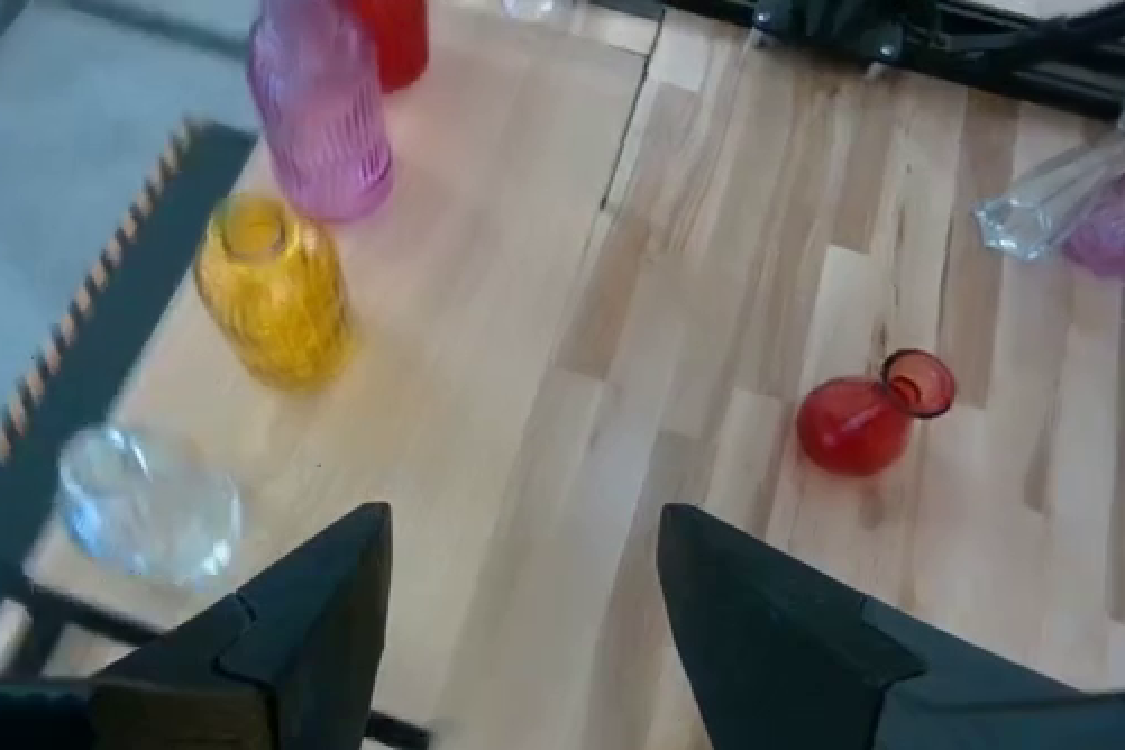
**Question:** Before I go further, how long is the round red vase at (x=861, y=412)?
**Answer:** ~10.0cm.

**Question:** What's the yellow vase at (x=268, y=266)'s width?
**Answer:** ~5.7cm.

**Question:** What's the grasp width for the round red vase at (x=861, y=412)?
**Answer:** ~5.5cm.

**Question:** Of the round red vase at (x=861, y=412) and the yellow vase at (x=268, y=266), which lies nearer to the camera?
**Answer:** The yellow vase.

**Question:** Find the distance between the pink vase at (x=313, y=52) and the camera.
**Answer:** ~31.9cm.

